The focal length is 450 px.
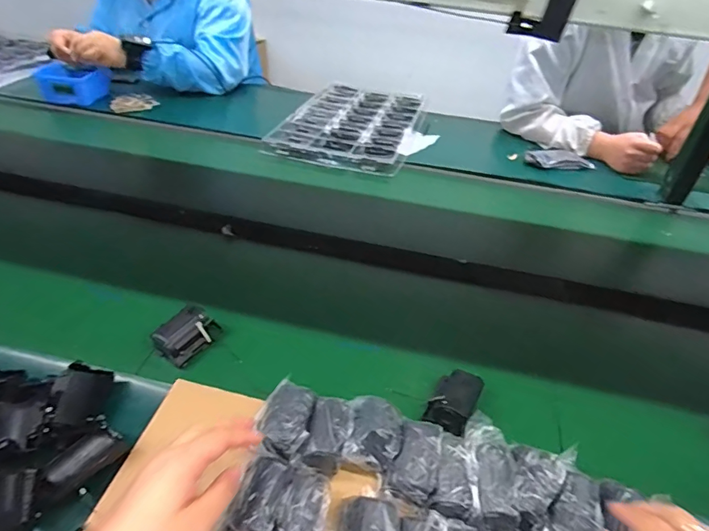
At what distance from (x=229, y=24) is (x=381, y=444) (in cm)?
126.7

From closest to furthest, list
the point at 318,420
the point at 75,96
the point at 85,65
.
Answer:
the point at 318,420 → the point at 75,96 → the point at 85,65

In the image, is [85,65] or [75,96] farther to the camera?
[85,65]

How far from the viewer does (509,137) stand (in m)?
1.203

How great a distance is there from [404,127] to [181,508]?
101.1cm

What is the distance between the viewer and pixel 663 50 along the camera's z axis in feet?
3.611

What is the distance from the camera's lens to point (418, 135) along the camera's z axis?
3.698ft

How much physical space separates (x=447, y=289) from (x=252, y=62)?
1.131 meters

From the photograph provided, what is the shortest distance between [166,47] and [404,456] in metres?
1.160

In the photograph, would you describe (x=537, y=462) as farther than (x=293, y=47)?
No

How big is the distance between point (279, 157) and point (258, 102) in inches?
16.70

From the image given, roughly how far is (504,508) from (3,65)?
1554 mm

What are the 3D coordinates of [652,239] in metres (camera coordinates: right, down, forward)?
(0.604, -0.053, 0.899)

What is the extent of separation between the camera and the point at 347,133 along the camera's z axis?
1.106 metres

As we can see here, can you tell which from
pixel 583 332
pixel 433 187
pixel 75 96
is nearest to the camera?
pixel 583 332

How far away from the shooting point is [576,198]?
0.955 meters

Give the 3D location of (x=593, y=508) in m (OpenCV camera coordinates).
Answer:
(0.215, 0.218, 0.400)

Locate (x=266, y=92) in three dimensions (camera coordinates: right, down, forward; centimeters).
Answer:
(-25.6, -50.8, 134.0)

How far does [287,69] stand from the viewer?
261.1 cm

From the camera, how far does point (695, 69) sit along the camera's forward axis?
4.013ft

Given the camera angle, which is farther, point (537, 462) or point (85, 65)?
point (85, 65)

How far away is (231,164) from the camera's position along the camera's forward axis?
1026 millimetres

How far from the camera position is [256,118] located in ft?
4.291
